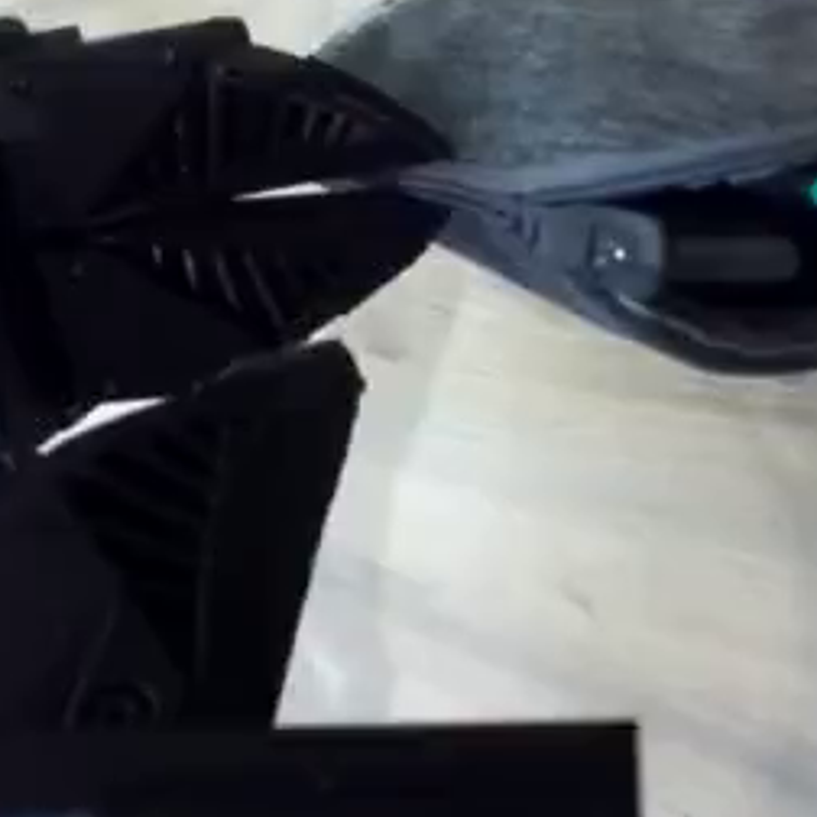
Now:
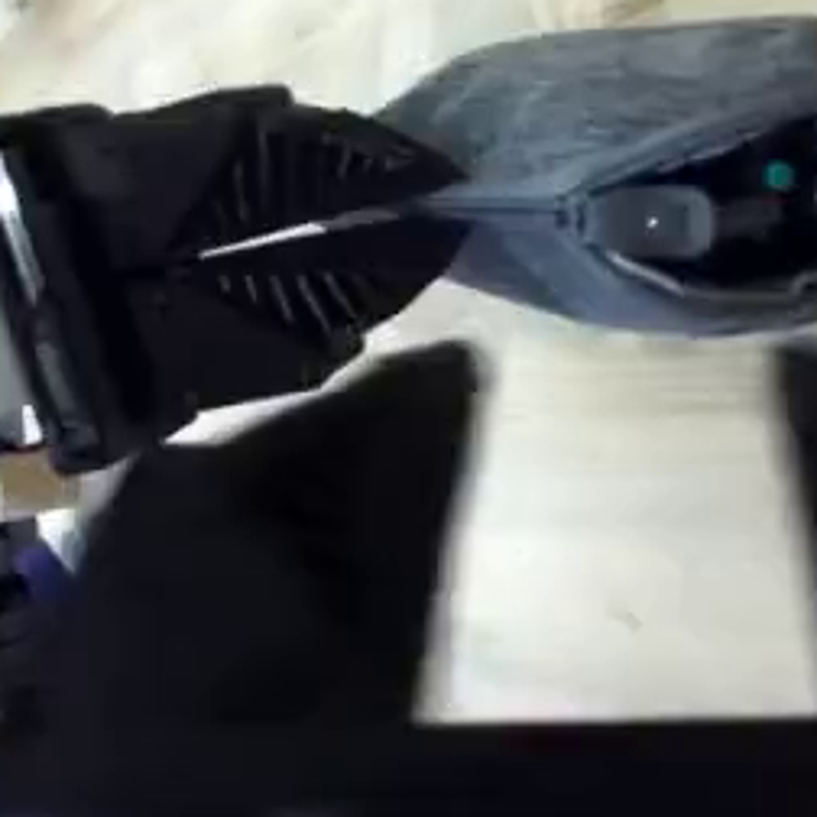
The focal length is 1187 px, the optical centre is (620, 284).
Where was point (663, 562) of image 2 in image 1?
[626, 548]
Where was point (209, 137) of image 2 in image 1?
[147, 85]
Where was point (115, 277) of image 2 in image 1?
[23, 234]
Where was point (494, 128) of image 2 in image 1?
[484, 92]
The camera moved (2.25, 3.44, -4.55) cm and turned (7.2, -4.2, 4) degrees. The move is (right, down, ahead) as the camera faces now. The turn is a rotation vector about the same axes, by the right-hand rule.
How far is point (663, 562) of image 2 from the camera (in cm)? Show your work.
In image 1: (626, 548)
Lens distortion: small
Corrected for the turn = (626, 548) rotated by (-7.2, 4.2, -4) degrees = (740, 707)
Shift in y = 707 - 562 = 145 px
Pixels from centre = 707 - 284 = 423 px
Depth = (focal length * move down - pixels from centre * move ahead) / shift = (1187 * 3.44 - 423 * (-4.55)) / 145 = (4083.28 - (-1924.65)) / 145 = 6007.93 / 145 = 41.4 cm
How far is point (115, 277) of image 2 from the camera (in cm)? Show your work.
In image 1: (23, 234)
Lens distortion: small
Corrected for the turn = (23, 234) rotated by (-7.2, 4.2, -4) degrees = (129, 420)
Shift in y = 420 - 277 = 143 px
Pixels from centre = 420 - 284 = 136 px
Depth = (focal length * move down - pixels from centre * move ahead) / shift = (1187 * 3.44 - 136 * (-4.55)) / 143 = (4083.28 - (-618.8)) / 143 = 4702.08 / 143 = 32.9 cm
